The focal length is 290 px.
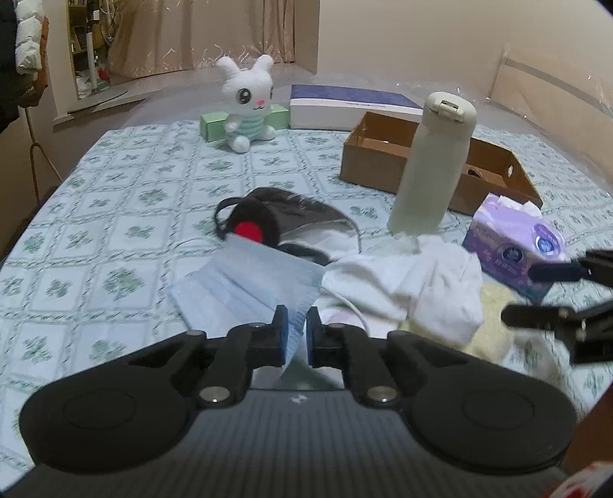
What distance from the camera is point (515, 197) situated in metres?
0.332

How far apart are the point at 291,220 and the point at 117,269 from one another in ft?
0.677

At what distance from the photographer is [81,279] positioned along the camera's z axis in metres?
0.261

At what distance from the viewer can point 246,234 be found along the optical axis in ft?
0.978

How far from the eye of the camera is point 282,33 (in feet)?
5.205

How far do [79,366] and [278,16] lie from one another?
2.111m

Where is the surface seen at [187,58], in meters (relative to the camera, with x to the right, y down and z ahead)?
(-0.787, -1.308, 1.613)

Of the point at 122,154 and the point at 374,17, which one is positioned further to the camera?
the point at 374,17

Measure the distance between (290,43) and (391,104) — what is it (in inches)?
58.15

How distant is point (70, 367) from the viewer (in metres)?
0.183

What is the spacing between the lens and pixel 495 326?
0.192 m

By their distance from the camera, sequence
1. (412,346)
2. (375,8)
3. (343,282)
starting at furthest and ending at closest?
(375,8) → (343,282) → (412,346)

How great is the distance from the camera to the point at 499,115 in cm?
103.3

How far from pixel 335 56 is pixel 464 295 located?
4.616ft

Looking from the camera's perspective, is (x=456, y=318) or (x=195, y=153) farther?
(x=195, y=153)

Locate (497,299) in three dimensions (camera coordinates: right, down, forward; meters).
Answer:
(0.181, 0.051, 0.211)

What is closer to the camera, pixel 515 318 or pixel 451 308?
pixel 515 318

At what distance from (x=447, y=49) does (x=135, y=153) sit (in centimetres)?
167.0

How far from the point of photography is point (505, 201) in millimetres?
292

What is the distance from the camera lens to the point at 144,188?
0.406 meters

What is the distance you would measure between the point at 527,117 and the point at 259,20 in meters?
1.853

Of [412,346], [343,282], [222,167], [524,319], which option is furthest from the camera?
[222,167]

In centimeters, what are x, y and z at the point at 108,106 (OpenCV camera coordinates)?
(-96.3, -69.4, 109.3)
